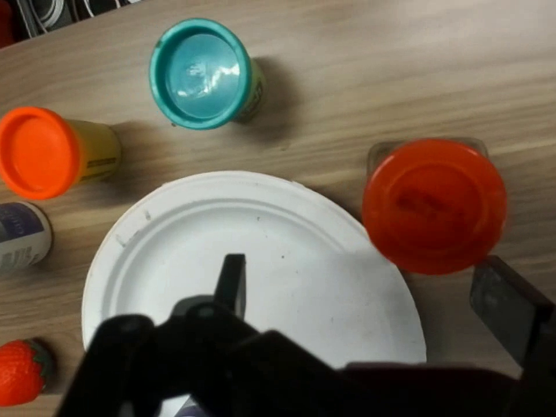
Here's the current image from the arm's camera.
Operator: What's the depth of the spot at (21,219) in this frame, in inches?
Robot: ~11.1 inches
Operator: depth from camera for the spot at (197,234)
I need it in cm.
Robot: ~26.9 centimeters
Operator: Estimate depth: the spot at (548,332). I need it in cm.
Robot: ~9.8 centimeters
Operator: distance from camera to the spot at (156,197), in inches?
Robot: ~10.0 inches
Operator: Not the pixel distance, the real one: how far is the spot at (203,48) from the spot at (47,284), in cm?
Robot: ~21.7 centimeters
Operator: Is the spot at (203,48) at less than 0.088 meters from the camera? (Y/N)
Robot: N
